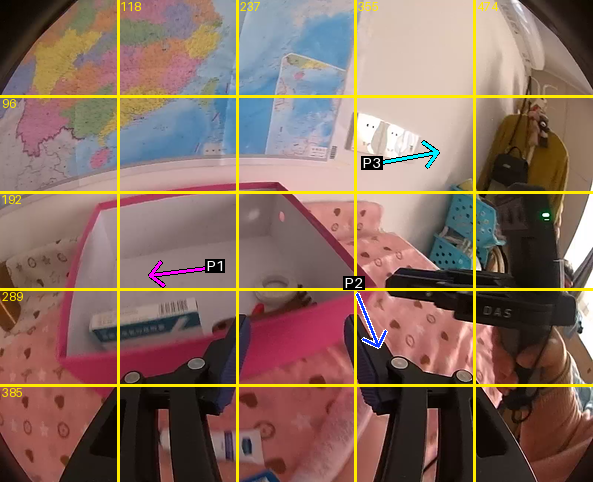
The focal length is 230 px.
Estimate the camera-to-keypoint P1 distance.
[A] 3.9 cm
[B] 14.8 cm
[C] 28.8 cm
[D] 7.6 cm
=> [C] 28.8 cm
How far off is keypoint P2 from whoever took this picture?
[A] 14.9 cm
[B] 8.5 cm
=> [B] 8.5 cm
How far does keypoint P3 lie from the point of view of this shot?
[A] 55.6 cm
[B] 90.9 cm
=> [A] 55.6 cm
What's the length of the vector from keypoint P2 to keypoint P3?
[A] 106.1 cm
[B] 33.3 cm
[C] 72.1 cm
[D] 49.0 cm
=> [C] 72.1 cm
